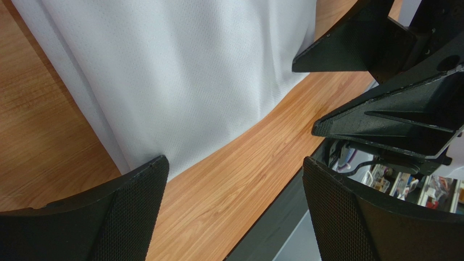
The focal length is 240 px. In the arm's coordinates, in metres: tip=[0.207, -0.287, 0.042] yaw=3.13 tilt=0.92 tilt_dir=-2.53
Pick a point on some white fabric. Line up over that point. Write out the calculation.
White fabric: at (173, 66)
Going straight down, the gripper lands at: (198, 145)
Gap right in the picture ≈ -0.017 m
Gap up in the picture ≈ 0.058 m
Picture right, in the arm's axes = (cos(yaw), sin(yaw)) = (cos(3.13), sin(3.13)) = (-1.000, 0.012)
Picture up, in the arm's axes = (-sin(yaw), cos(yaw)) = (-0.012, -1.000)
Move = gap right × picture right + gap up × picture up = -0.017 × (-1.000, 0.012) + 0.058 × (-0.012, -1.000) = (0.016, -0.058) m
Goal = tip + move = (0.207, -0.287) + (0.016, -0.058) = (0.223, -0.345) m
Distance to move = √(0.016² + (-0.058)²) = 0.060 m
Lined up before the move (within 0.02 m)? 0.060 ≥ 0.02, so no
